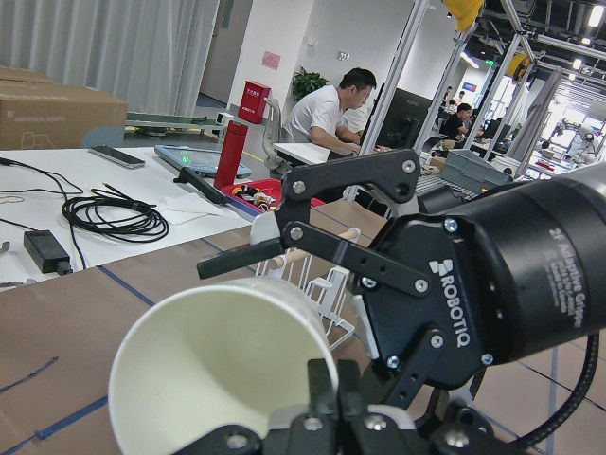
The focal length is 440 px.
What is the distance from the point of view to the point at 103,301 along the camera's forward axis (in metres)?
0.641

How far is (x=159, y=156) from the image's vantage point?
1518 mm

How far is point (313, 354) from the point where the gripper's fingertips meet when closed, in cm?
2.8

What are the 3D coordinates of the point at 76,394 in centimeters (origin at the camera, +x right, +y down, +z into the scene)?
(-25.4, 18.3, 48.6)

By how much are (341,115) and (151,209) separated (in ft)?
6.796

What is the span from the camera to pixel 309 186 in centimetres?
18.0

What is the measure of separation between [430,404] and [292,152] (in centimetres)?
218.8

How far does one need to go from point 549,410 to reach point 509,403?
8.2 cm

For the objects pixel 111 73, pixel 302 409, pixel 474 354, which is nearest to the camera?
pixel 302 409

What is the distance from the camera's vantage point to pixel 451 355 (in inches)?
7.54

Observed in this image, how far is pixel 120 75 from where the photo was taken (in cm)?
391.6

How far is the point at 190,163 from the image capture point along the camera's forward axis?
4.831ft

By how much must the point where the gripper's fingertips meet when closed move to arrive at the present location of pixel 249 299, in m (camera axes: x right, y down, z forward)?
(-0.037, -0.026, 0.035)

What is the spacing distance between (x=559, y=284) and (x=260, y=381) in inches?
5.20

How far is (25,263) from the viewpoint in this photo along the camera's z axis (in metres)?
0.784

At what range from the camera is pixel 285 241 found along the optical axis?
7.11 inches

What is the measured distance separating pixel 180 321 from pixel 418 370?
0.334 feet

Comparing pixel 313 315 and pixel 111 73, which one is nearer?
pixel 313 315

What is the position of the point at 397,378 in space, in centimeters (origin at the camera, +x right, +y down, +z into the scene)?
(3.9, 6.3, 18.6)

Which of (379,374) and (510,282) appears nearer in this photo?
(510,282)

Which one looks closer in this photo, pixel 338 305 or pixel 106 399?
pixel 106 399

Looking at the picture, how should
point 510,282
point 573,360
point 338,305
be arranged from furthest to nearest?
point 573,360
point 338,305
point 510,282

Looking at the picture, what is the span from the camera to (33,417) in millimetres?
446

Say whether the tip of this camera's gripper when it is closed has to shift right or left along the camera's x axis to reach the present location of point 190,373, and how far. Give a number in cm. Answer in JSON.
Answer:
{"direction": "left", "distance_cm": 6.2}

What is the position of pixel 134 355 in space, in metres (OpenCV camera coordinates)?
(-0.065, 0.048, 0.168)

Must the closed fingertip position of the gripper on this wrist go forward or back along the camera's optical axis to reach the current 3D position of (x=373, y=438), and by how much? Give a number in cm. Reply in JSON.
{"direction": "back", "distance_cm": 5.3}

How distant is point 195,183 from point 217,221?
8.29 inches
